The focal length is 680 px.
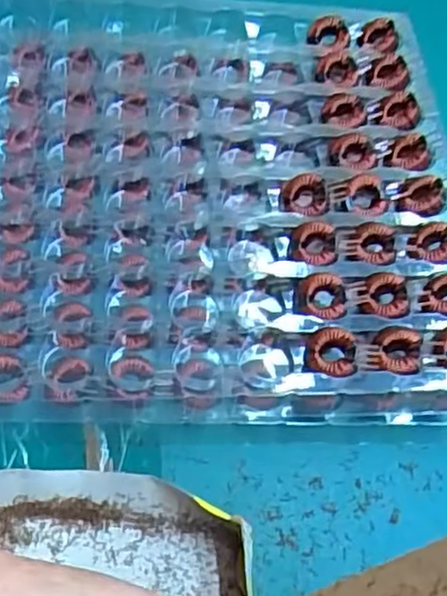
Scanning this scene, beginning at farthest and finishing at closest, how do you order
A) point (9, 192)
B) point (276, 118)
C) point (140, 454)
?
1. point (276, 118)
2. point (9, 192)
3. point (140, 454)

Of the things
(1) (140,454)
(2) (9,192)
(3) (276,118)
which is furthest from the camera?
(3) (276,118)

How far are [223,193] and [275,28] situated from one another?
0.470 feet

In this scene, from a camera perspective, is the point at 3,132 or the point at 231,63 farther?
the point at 231,63

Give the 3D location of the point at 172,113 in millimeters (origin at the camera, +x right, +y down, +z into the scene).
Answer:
(-33, -113, 443)

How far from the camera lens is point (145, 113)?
17.23 inches

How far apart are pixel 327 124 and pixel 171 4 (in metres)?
0.132

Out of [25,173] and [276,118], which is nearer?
[25,173]

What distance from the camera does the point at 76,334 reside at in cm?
35.7

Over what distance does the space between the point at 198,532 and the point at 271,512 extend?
40 mm

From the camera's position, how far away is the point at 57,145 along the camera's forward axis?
414mm

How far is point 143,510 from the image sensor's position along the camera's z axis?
32.7 cm

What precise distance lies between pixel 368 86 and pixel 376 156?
0.057m

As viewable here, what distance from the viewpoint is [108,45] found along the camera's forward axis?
1.514ft

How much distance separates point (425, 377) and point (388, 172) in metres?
0.136

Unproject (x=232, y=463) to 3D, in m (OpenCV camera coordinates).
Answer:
(0.005, 0.088, 0.356)

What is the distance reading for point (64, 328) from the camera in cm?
35.7

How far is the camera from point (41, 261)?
0.372 metres

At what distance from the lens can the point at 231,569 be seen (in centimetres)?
32.2

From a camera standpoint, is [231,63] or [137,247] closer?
[137,247]

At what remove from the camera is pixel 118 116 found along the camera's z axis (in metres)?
0.435

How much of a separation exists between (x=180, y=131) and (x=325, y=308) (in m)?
0.150

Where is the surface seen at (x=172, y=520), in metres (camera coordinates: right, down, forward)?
(-0.026, 0.112, 0.330)
